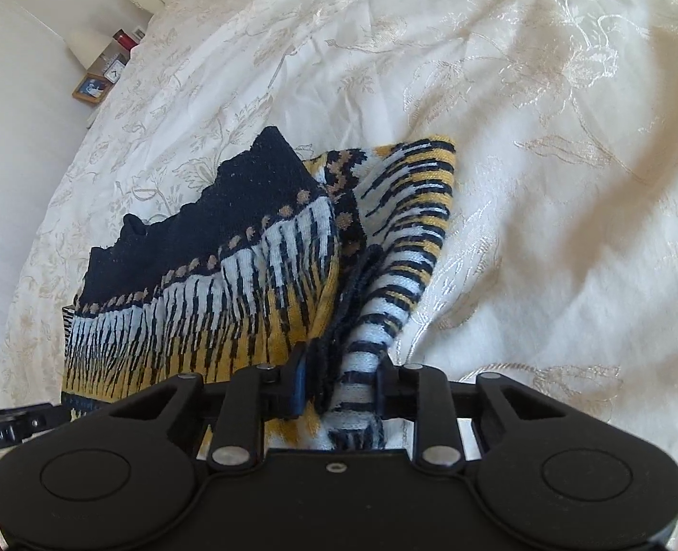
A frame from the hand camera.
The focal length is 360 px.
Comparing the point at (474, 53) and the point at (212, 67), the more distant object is the point at (212, 67).
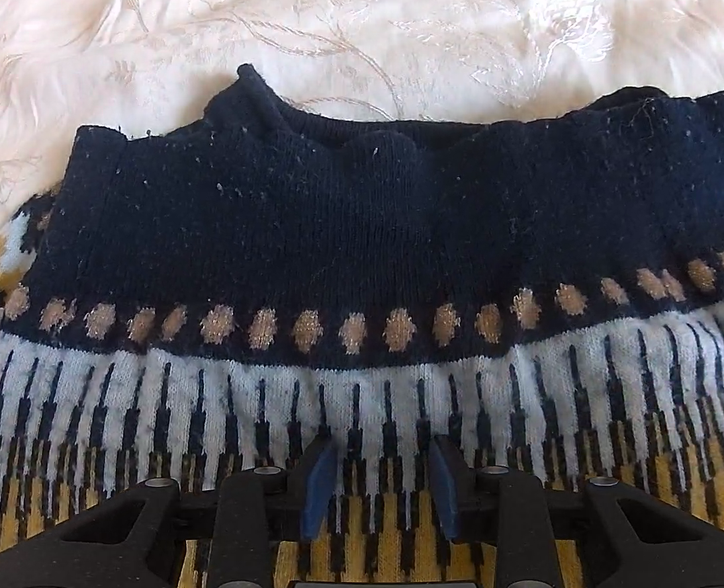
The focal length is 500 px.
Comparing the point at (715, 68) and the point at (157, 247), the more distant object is the point at (715, 68).
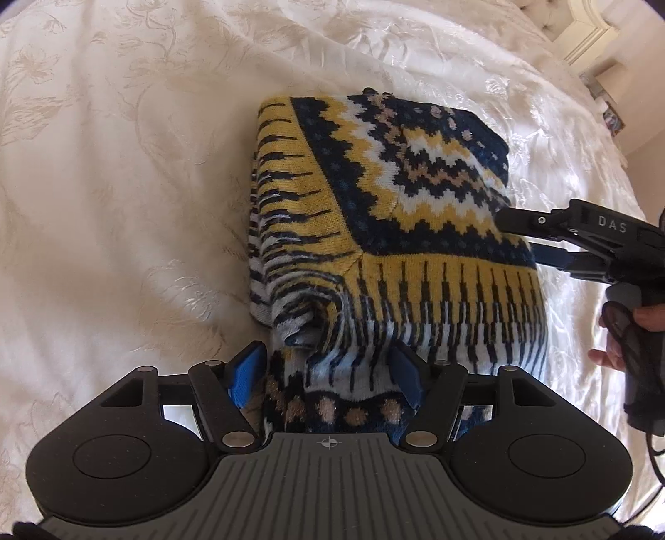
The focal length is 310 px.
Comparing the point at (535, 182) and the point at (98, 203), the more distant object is the point at (535, 182).
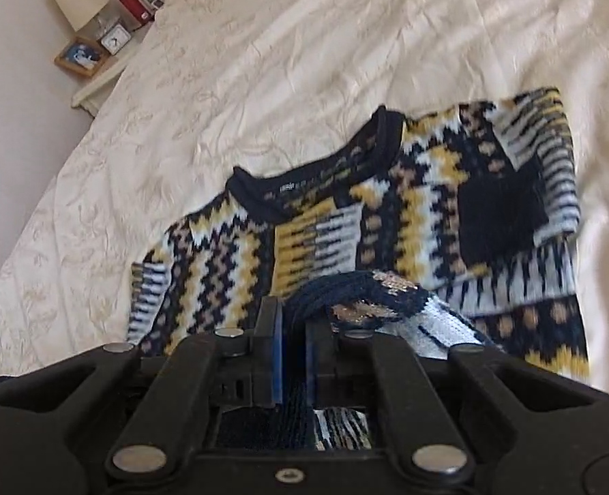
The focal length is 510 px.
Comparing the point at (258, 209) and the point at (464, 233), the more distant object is the point at (258, 209).
